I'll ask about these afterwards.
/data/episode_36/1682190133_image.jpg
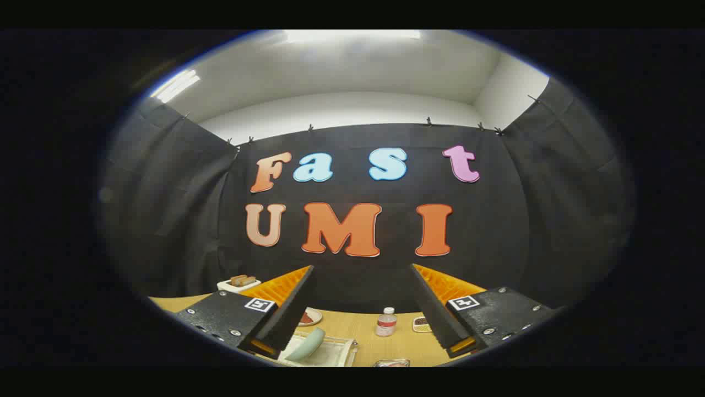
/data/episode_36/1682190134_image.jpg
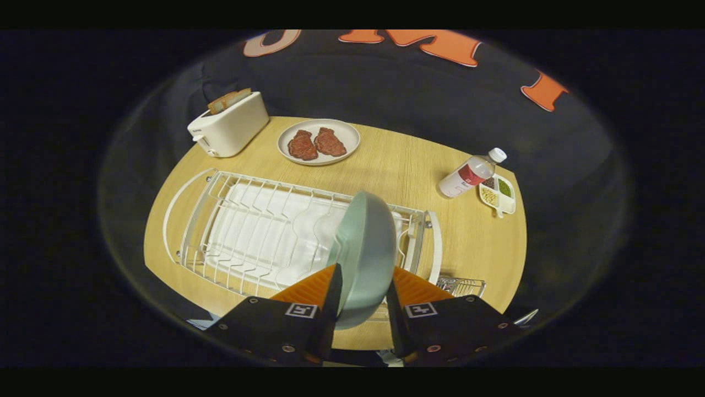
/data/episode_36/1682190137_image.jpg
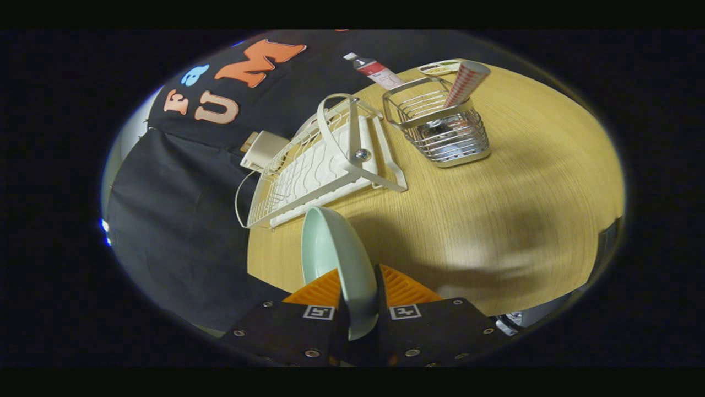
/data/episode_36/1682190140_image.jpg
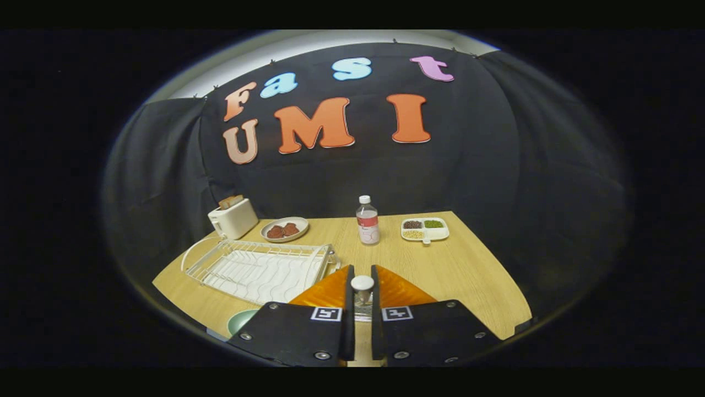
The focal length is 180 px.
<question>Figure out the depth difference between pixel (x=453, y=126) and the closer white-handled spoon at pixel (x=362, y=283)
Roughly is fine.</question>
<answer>43cm</answer>
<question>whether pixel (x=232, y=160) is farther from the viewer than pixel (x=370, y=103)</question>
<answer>Yes</answer>
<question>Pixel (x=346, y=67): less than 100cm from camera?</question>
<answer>Yes</answer>
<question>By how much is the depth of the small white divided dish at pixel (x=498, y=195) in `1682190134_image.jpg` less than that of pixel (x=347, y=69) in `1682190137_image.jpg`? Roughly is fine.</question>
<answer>7cm</answer>
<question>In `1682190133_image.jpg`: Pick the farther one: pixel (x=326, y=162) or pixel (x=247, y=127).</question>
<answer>Pixel (x=247, y=127)</answer>
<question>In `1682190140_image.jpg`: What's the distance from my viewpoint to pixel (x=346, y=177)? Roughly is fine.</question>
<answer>67cm</answer>
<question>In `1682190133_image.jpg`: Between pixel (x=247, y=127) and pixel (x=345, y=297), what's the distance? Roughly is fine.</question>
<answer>162cm</answer>
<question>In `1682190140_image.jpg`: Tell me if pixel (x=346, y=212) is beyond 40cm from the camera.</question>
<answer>Yes</answer>
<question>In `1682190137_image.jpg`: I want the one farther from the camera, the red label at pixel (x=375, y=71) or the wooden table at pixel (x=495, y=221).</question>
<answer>The red label</answer>
